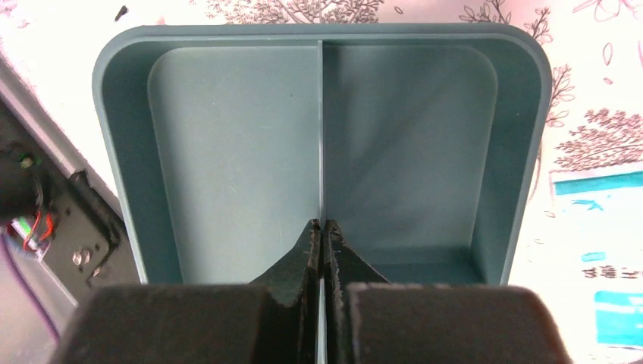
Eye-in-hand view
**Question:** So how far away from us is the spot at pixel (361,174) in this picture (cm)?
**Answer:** 15.0 centimeters.

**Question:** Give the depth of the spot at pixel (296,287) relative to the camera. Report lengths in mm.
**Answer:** 74 millimeters.

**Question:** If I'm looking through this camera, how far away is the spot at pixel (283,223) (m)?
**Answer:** 0.157 meters.

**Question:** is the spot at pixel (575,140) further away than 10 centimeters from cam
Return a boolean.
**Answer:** True

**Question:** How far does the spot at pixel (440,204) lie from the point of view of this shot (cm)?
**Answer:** 15.5 centimeters.

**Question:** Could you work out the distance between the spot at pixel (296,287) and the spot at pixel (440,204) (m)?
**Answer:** 0.102 meters.

